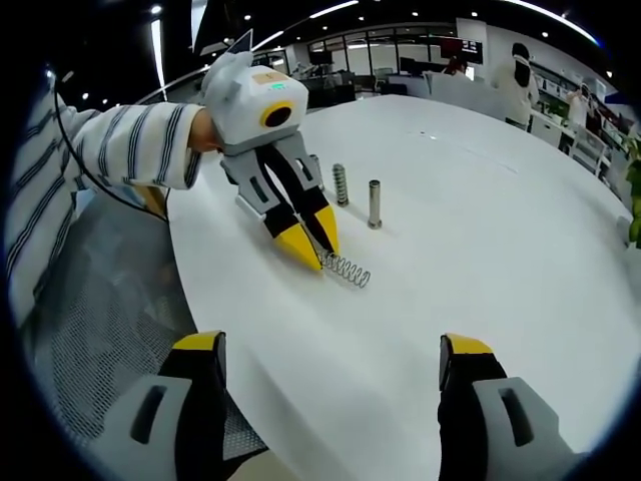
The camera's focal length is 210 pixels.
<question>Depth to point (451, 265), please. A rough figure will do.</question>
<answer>194 mm</answer>
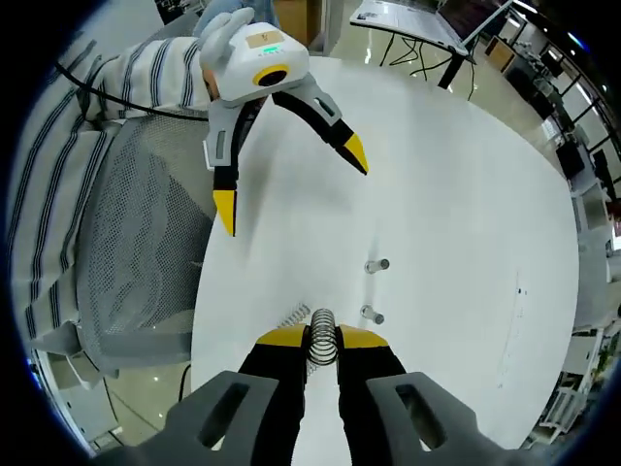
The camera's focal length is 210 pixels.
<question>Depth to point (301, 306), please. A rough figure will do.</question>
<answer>254 mm</answer>
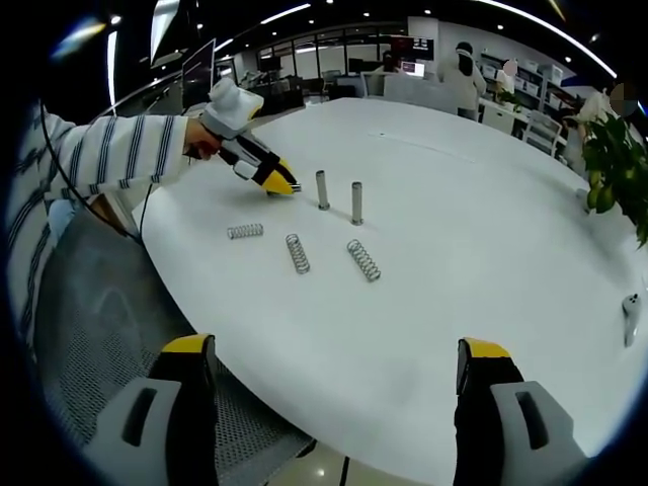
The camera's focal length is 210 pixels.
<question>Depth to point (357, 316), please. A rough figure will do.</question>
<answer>196 mm</answer>
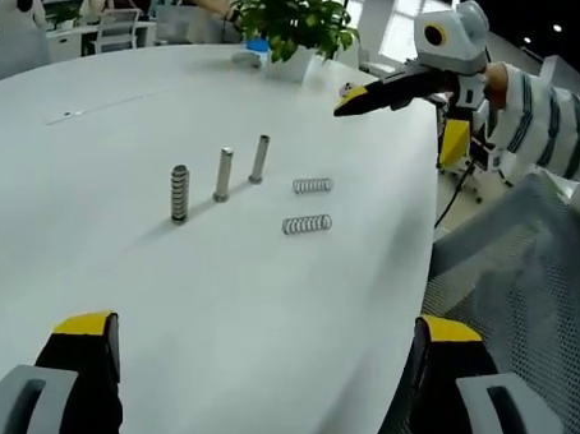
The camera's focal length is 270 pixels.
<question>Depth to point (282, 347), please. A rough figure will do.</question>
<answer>178 mm</answer>
